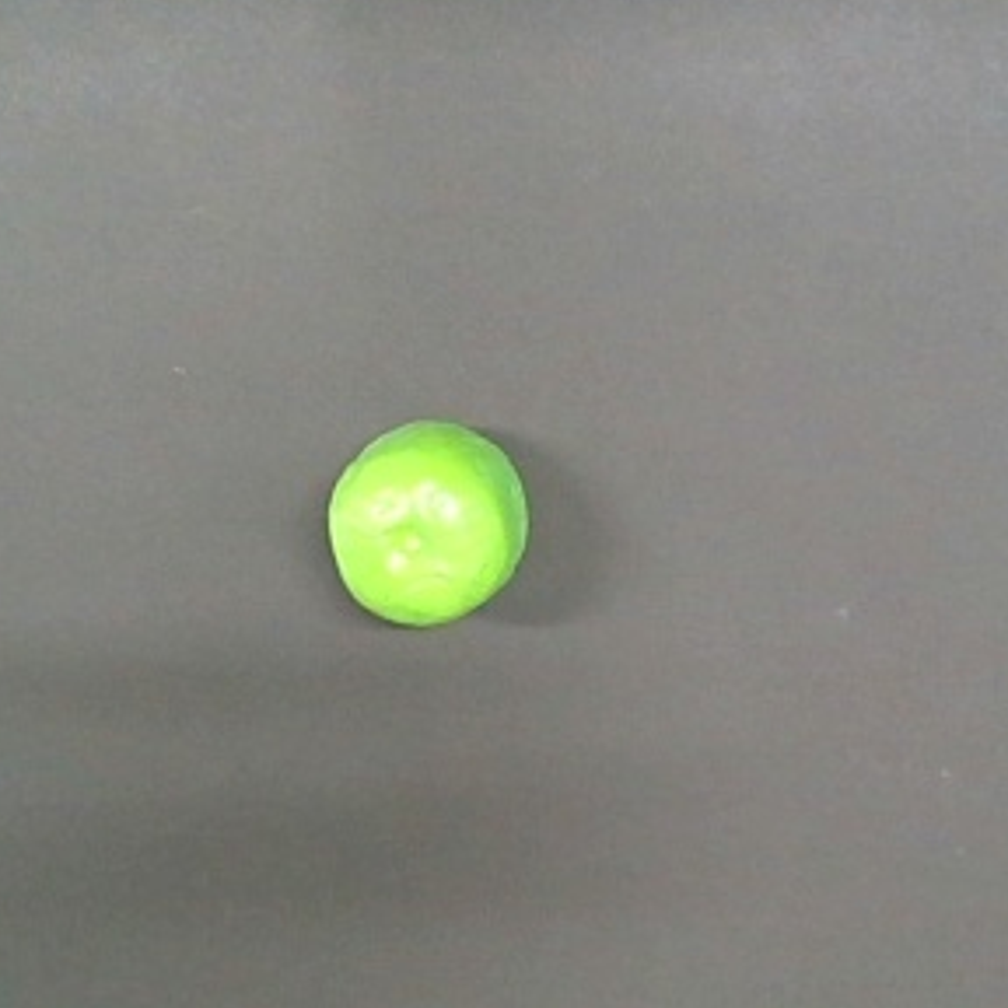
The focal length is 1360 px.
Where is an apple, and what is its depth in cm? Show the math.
Location: (425, 523)
Edge pixels: (338, 577), (515, 471)
Span in the image = √((515 − 338)² + (577 − 471)²) = 206 px
Real span ≈ 7.9 cm
Depth = focal length × real span / span in the image = 1360 × 7.9 / 206 = 52.2 cm
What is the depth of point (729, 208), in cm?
53.3
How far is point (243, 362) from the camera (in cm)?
55.1
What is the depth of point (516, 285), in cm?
54.1
